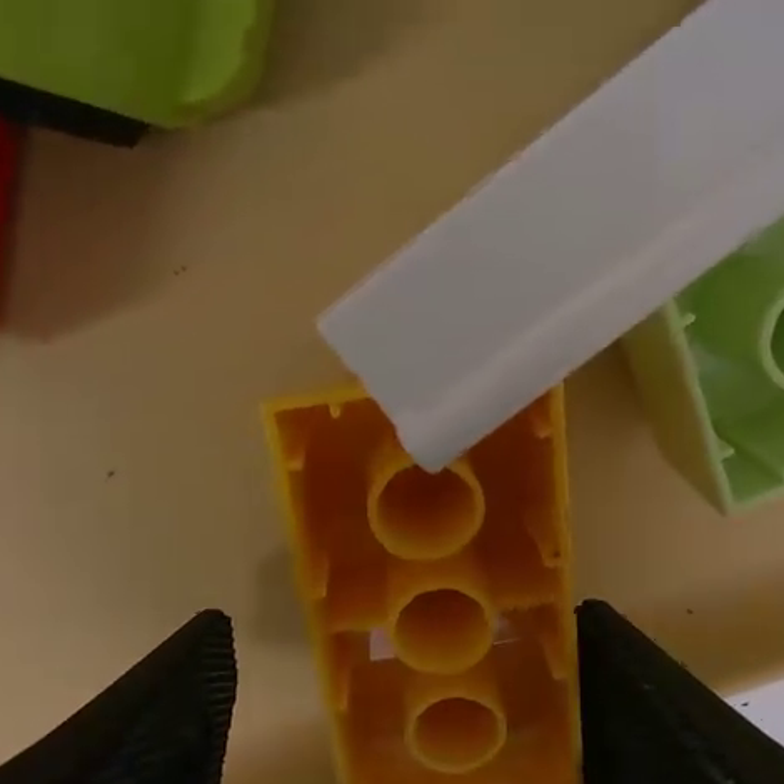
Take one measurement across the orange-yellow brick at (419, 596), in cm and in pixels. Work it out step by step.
Actual size: about 3.2 cm
Edge pixels: (304, 602), (569, 589)
Size in pixels = sqrt((569 - 304)^2 + (602 - 589)^2) = 265 px
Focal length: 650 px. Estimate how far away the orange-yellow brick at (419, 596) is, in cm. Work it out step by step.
Distance = focal length * actual size / size in pixels = 650 * 3.2 / 265 = 7.8 cm
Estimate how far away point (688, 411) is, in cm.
7.4
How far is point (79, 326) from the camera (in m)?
0.09
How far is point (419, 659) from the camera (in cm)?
8.0
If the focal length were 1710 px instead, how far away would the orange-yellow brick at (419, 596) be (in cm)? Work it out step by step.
Distance = focal length * actual size / size in pixels = 1710 * 3.2 / 265 = 20.6 cm
